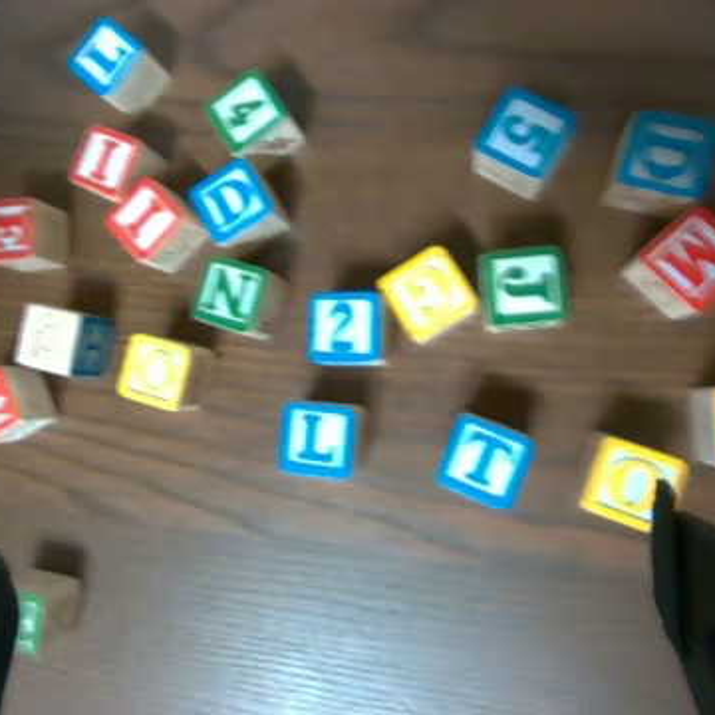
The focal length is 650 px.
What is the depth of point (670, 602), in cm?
9.2
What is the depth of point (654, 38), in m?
0.278
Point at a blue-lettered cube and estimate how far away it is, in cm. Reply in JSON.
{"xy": [487, 459], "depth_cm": 25.5}
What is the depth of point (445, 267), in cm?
26.5
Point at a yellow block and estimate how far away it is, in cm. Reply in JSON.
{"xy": [426, 288], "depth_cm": 26.6}
